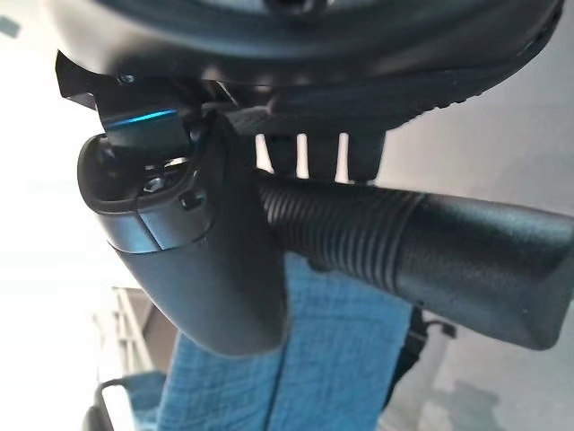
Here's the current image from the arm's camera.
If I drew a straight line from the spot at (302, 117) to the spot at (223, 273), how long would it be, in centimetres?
5.0 centimetres

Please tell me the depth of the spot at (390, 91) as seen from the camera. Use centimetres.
6.2 centimetres

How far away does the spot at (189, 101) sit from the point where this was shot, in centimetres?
6.0 centimetres

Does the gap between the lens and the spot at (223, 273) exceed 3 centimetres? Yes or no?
yes

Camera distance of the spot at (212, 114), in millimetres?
66 millimetres

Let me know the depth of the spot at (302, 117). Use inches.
3.1 inches

